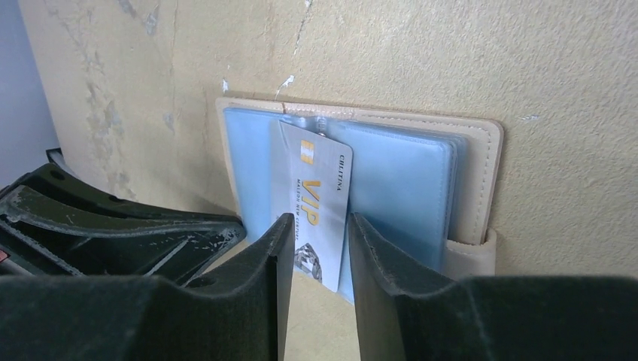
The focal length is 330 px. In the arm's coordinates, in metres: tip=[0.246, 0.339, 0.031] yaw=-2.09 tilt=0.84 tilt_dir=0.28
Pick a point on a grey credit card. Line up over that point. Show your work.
Grey credit card: at (311, 159)
Going straight down, the gripper lands at: (336, 211)
Gap right in the image ≈ -0.016 m
Gap up in the image ≈ 0.023 m
Image right, in the arm's axes = (cos(yaw), sin(yaw)) = (cos(-2.09), sin(-2.09)) = (-0.496, -0.868)
Image up, in the arm's axes = (-sin(yaw), cos(yaw)) = (0.868, -0.496)
Move = gap right × image right + gap up × image up = -0.016 × (-0.496, -0.868) + 0.023 × (0.868, -0.496) = (0.028, 0.002) m
Goal = tip + move = (0.246, 0.339) + (0.028, 0.002) = (0.274, 0.341) m
Distance to move = √(0.028² + 0.002²) = 0.028 m
Lined up already (within 0.02 m)? 0.028 ≥ 0.02, so no
